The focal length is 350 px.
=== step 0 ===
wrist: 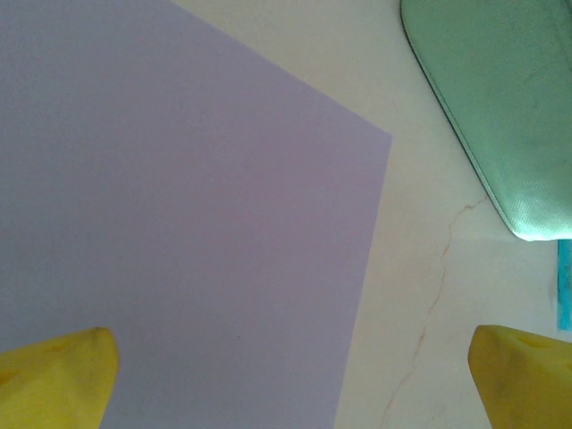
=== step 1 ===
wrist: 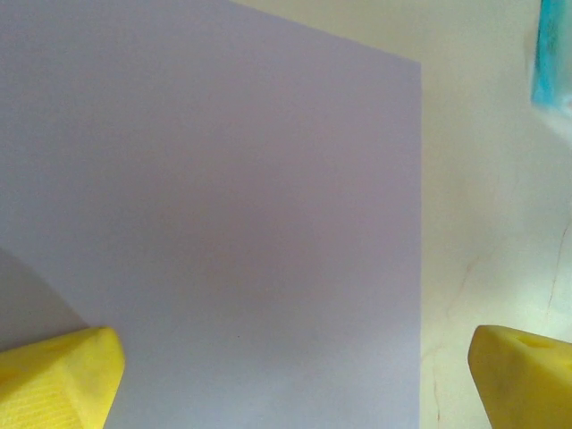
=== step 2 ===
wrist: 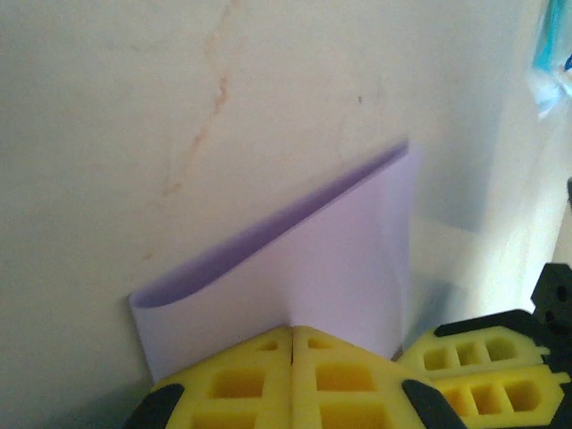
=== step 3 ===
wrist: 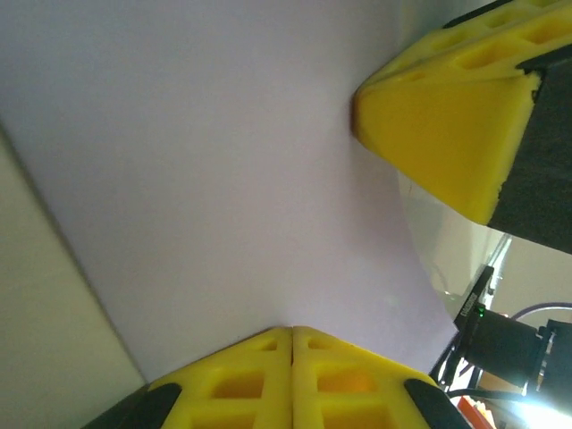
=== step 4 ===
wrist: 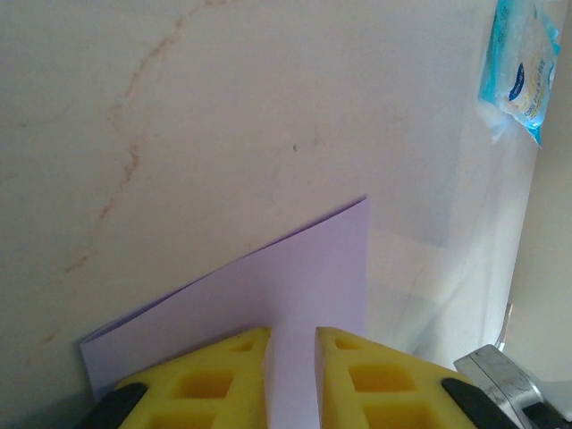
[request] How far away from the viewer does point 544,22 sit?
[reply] 0.257 m
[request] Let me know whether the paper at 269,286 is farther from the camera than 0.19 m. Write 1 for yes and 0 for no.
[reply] 0
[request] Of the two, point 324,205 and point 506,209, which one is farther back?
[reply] Point 506,209
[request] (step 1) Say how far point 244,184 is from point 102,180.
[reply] 0.041 m
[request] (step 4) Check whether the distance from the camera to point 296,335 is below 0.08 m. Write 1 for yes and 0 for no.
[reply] 0
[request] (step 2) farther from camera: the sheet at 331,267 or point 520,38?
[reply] Point 520,38
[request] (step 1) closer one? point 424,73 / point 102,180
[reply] Point 102,180
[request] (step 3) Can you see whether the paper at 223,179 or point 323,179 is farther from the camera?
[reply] Point 323,179
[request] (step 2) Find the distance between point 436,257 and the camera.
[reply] 0.163 m
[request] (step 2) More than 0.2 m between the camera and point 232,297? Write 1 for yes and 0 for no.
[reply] 0
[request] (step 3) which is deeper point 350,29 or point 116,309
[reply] Point 350,29
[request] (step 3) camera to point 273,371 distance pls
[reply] 0.068 m
